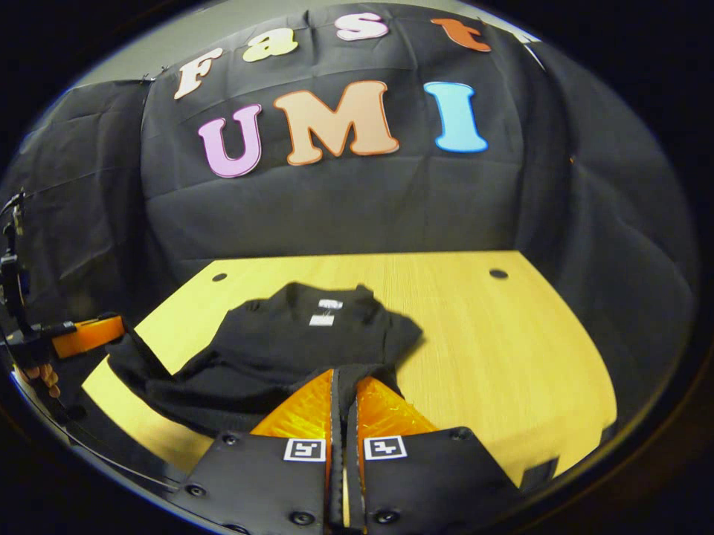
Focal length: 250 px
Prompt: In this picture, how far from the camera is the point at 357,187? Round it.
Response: ~70 centimetres

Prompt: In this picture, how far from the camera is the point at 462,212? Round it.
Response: ~68 centimetres

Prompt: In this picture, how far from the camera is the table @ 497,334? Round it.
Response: ~37 centimetres

